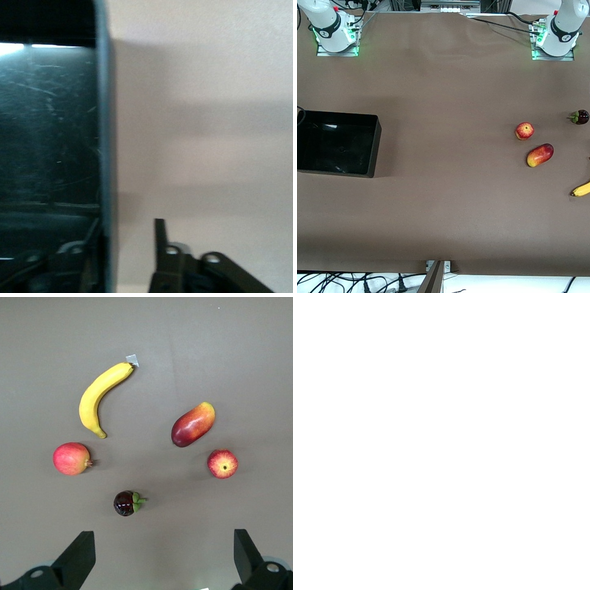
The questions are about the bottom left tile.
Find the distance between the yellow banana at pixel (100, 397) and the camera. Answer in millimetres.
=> approximately 541 mm
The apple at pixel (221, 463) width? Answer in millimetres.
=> approximately 68 mm
